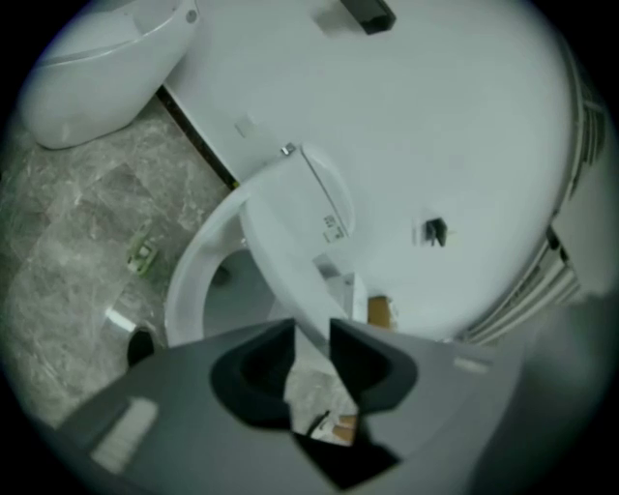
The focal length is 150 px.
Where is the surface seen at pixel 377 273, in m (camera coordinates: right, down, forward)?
(0.566, 0.213, 1.165)

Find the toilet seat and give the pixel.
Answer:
(189, 289)

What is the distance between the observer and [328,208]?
483 millimetres

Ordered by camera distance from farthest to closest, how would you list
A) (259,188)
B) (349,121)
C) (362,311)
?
(362,311) → (349,121) → (259,188)

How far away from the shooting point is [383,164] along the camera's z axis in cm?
58.5

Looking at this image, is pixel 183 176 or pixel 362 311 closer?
pixel 183 176

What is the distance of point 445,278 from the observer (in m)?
1.06

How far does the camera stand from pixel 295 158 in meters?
0.37

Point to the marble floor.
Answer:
[69, 223]

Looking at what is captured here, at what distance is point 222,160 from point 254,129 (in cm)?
27.6

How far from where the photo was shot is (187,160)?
0.59 meters

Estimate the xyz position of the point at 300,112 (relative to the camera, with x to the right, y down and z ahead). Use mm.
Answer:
(-45, -578, 487)

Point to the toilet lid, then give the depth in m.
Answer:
(289, 223), 0.514 m

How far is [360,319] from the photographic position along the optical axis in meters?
0.89

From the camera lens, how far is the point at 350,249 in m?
1.03

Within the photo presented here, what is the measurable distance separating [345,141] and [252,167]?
495 mm

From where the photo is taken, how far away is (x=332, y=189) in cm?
43.5

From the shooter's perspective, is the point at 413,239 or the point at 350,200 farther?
the point at 413,239

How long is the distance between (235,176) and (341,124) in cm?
63.5

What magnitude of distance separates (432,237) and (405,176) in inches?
16.05
